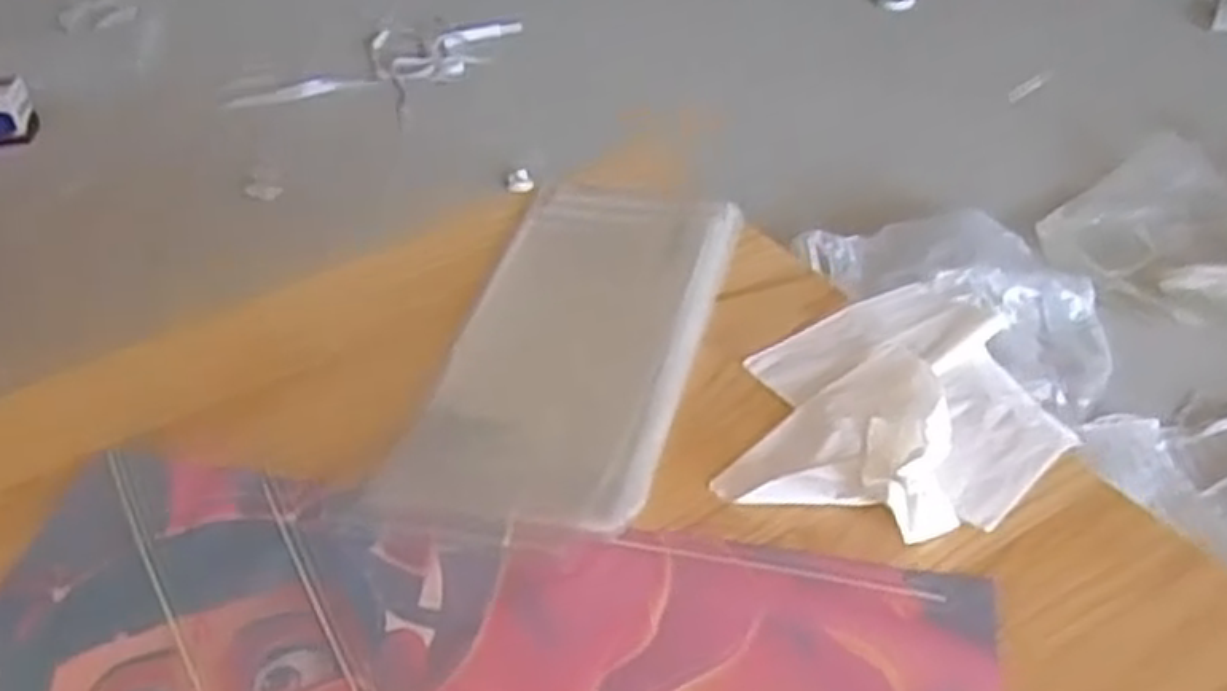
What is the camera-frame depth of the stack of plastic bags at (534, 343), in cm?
75.2
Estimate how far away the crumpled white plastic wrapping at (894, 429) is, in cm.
70.1
